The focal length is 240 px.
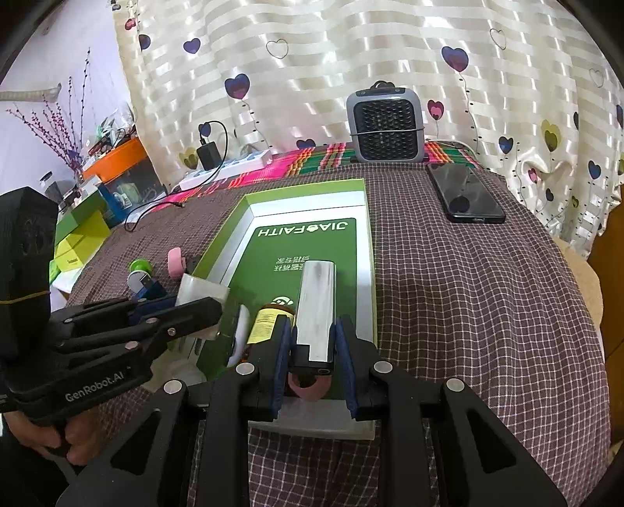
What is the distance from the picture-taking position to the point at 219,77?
0.439 metres

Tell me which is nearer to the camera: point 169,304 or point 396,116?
point 169,304

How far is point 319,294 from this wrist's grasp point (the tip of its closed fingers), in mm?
20

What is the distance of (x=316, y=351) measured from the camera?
0.111m

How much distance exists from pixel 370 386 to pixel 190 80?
72.8 cm

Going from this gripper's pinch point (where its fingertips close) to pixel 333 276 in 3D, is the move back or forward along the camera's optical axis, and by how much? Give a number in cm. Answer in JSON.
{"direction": "forward", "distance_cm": 1.9}

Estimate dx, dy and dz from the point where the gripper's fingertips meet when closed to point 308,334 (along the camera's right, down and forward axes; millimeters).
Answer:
(-2, 1, -11)

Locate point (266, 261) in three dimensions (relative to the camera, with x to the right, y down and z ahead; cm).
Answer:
(-4.3, 0.0, 23.1)

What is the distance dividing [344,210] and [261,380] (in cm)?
22.6

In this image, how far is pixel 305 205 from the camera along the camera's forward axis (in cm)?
28.2

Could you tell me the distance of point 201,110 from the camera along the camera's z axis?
1.679ft

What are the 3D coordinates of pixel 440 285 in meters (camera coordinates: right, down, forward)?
(0.100, 0.019, 0.165)

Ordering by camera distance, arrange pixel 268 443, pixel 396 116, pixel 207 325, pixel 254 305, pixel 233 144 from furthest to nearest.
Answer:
pixel 233 144, pixel 396 116, pixel 254 305, pixel 207 325, pixel 268 443

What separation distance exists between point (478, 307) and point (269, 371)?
150 millimetres

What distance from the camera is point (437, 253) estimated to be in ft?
0.626

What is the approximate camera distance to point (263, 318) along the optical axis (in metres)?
0.141

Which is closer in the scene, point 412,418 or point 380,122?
point 412,418

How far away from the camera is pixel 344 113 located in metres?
0.467

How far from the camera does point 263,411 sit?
0.065 meters

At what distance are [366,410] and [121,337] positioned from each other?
0.114m

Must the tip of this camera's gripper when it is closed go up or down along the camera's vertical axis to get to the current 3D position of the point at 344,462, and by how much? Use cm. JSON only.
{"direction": "down", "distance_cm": 7.1}

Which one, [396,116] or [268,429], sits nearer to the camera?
[268,429]

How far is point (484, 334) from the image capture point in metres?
0.124

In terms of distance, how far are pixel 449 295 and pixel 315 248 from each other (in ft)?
0.423

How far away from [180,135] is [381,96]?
57.7 centimetres

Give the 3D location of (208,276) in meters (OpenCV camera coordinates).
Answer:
(-0.094, 0.014, 0.207)

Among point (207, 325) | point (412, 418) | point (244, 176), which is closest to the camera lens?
point (412, 418)
